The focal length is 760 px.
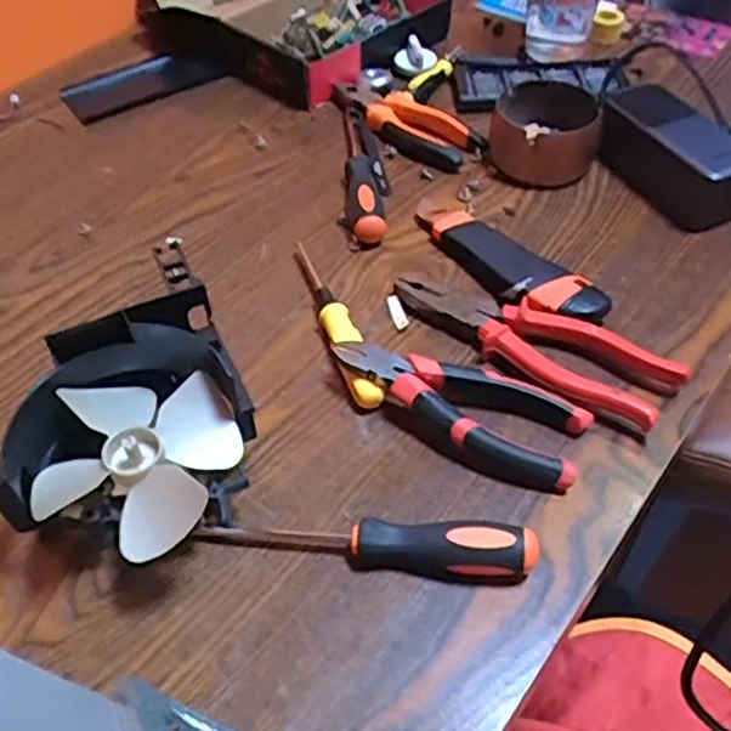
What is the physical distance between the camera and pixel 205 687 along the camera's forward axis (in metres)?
0.37

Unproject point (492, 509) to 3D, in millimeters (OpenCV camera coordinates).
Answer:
(72, 81, 432)

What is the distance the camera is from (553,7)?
0.71 meters

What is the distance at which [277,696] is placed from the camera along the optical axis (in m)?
0.37

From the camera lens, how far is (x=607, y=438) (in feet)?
1.51

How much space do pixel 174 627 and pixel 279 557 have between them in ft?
0.21

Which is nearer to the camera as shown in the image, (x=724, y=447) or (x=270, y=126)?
(x=270, y=126)

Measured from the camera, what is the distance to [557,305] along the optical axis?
52.4cm

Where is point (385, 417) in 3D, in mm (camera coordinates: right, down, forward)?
(12, 32, 475)

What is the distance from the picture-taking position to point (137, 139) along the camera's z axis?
687 mm

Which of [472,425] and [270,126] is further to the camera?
[270,126]

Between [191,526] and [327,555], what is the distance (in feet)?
0.29

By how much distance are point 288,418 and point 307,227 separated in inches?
7.37

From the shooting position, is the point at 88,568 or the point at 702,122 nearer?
the point at 88,568

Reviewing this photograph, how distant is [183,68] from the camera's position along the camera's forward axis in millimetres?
759

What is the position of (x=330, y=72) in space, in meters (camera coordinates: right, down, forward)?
(-0.032, -0.273, 0.709)

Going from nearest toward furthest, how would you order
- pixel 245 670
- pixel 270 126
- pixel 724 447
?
1. pixel 245 670
2. pixel 270 126
3. pixel 724 447

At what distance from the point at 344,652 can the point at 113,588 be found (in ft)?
0.42

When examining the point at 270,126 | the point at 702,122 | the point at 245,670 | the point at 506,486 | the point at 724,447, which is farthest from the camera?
the point at 724,447

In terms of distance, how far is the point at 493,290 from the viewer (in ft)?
1.77

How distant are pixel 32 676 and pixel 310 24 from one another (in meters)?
0.70

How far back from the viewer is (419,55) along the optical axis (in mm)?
734

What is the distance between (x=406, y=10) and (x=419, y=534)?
0.55 meters
